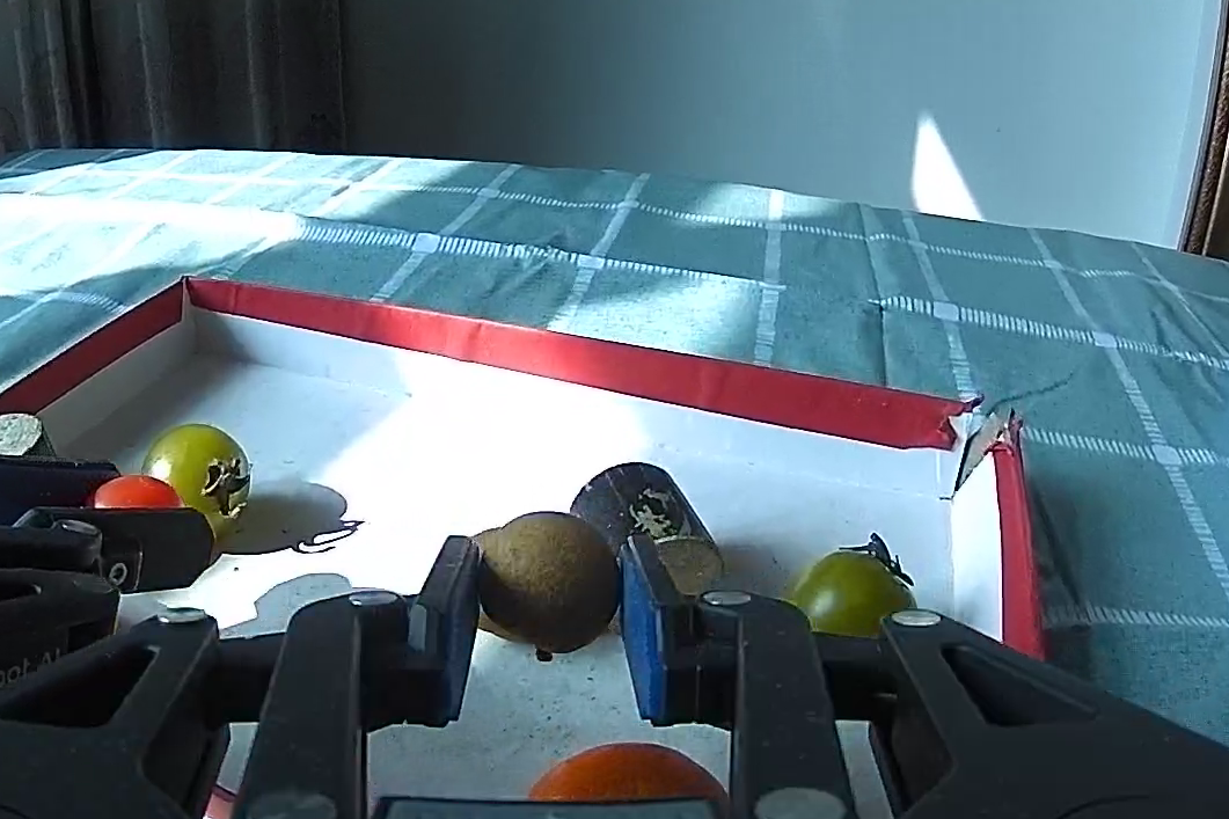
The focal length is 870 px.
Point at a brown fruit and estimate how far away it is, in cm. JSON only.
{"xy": [553, 573], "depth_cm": 13.4}
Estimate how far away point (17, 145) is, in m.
0.843
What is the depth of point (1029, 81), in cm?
83.4
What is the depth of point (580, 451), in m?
0.291
